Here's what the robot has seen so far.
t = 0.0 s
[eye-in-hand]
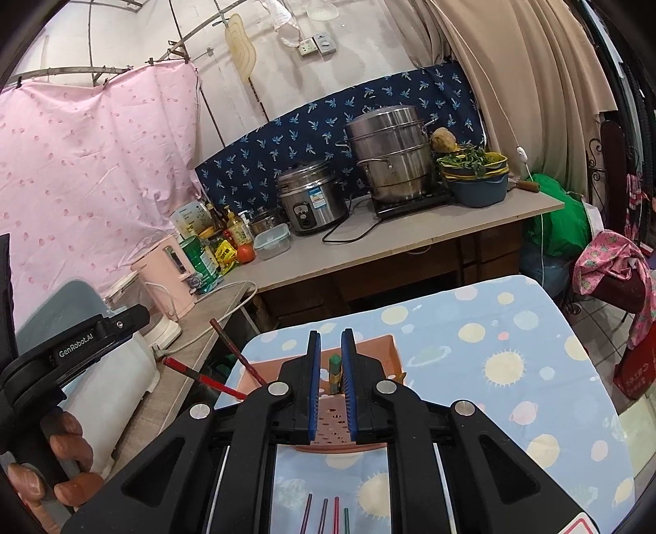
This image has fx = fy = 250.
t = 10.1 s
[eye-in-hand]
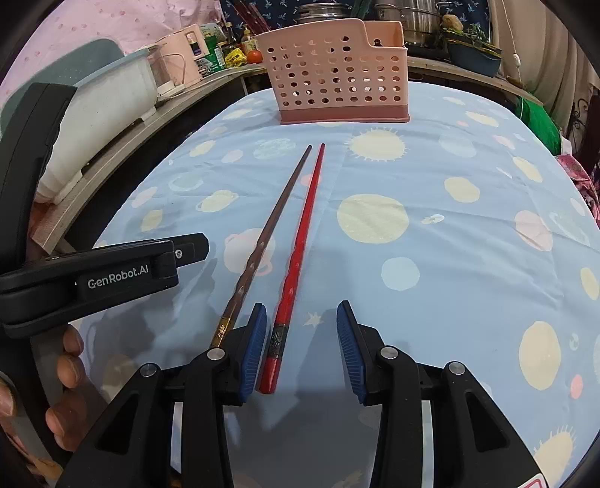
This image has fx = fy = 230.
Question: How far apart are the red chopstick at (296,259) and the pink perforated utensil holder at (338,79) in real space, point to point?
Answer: 23.9 cm

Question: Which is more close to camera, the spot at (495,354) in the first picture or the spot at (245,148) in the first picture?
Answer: the spot at (495,354) in the first picture

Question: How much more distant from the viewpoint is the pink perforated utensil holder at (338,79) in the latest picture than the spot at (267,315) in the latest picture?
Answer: 9.5 cm

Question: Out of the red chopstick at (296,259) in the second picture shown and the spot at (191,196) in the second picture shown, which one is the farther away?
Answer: the spot at (191,196) in the second picture shown

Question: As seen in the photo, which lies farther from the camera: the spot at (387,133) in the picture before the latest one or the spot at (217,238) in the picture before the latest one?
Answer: the spot at (217,238) in the picture before the latest one

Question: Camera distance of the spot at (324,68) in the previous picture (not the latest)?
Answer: 94.2 cm

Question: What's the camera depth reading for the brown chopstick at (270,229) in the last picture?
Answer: 17.5 cm

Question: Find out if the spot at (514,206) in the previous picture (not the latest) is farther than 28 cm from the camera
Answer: yes

